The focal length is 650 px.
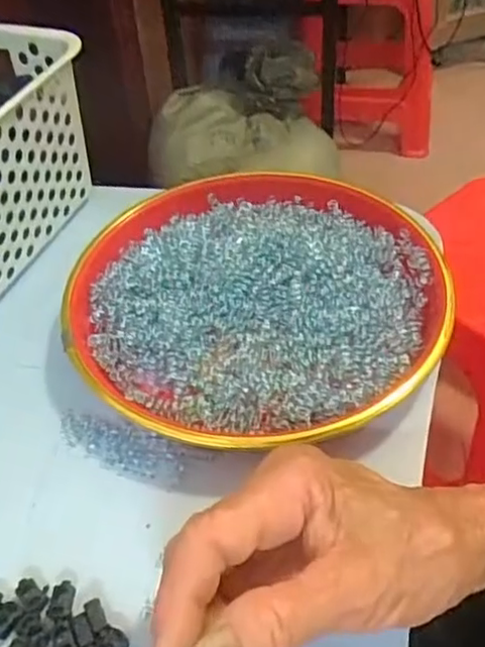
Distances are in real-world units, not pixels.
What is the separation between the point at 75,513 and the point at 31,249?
0.191 m

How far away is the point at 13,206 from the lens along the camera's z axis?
15.50 inches

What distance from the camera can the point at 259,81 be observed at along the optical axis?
151.7 centimetres

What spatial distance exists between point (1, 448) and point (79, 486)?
0.054 metres

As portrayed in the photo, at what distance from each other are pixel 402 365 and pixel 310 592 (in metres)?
0.153

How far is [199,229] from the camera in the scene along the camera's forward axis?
400mm

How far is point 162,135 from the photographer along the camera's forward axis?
154.1 cm

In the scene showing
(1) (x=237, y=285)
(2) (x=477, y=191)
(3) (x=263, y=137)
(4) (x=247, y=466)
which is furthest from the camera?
(3) (x=263, y=137)

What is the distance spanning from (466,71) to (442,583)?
2479 mm

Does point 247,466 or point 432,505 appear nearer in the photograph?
point 432,505

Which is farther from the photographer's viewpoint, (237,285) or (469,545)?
(237,285)

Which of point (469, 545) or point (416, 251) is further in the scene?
point (416, 251)

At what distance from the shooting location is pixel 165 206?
0.420m

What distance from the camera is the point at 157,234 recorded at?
395mm

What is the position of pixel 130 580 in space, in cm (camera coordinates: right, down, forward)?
(-4.9, 11.3, 28.8)

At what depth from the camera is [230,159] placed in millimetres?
1417

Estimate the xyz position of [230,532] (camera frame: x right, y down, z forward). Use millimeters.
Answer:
(-4, 72, 225)

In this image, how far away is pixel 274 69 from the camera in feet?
4.841

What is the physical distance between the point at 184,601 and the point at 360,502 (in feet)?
0.230

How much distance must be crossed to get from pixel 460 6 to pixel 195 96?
44.08 inches

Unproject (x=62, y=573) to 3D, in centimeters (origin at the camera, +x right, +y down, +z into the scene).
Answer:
(-8.0, 11.1, 29.2)

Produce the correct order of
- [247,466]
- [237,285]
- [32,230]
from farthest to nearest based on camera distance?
1. [32,230]
2. [237,285]
3. [247,466]

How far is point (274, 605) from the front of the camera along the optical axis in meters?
0.213
